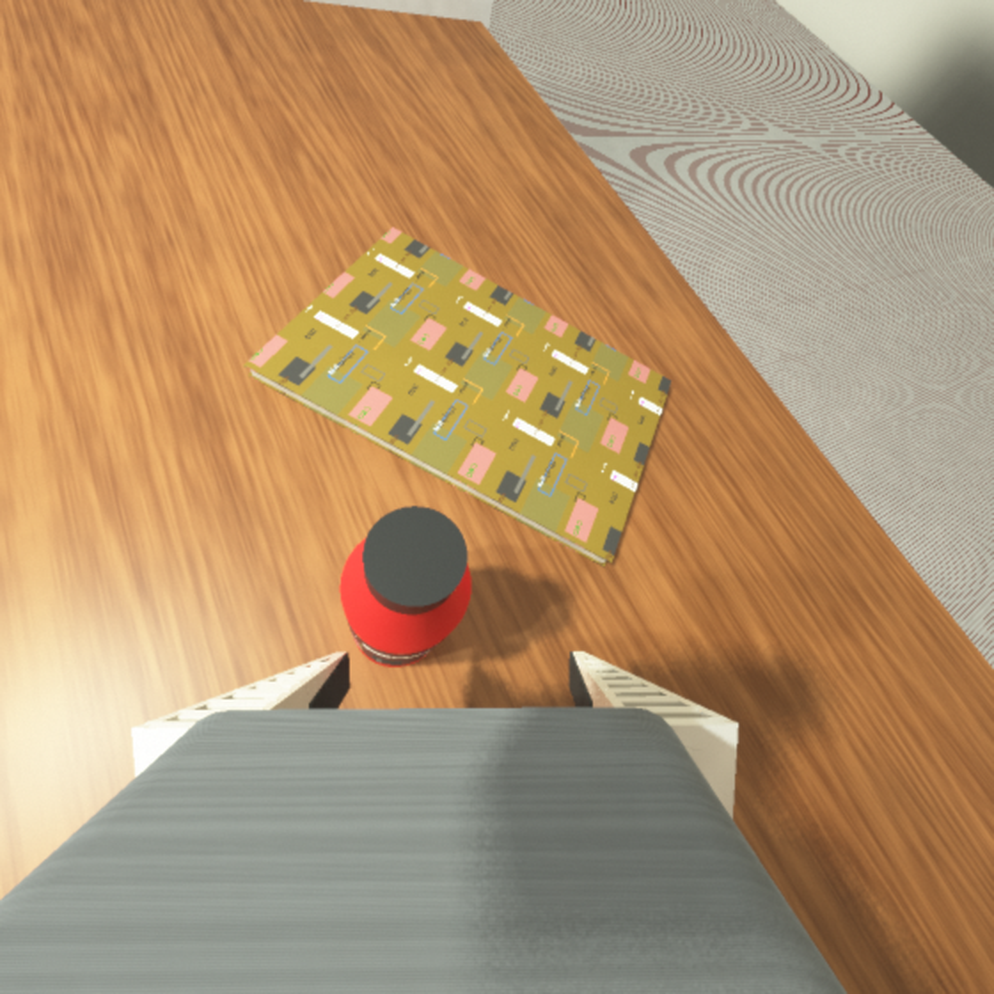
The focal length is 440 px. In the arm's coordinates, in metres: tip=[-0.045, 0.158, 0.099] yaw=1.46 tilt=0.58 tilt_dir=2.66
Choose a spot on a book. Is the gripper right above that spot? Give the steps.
Book: at (474, 391)
Going straight down, the gripper lands at: (427, 681)
Offset right in the image ~ 0.020 m
Offset up in the image ~ 0.177 m
Image right, in the arm's axes = (cos(yaw), sin(yaw)) = (cos(1.46), sin(1.46)) = (0.111, 0.994)
Image up, in the arm's axes = (-sin(yaw), cos(yaw)) = (-0.994, 0.111)
Move = offset right * image right + offset up * image up = 0.020 * (0.111, 0.994) + 0.177 * (-0.994, 0.111) = (-0.174, 0.040) m
Goal = tip + move = (-0.045, 0.158) + (-0.174, 0.040) = (-0.219, 0.198) m
Distance to move = sqrt((-0.174)**2 + 0.040**2) = 0.179 m
Lined up (within 0.02 m)? 0.179 >= 0.02, so no
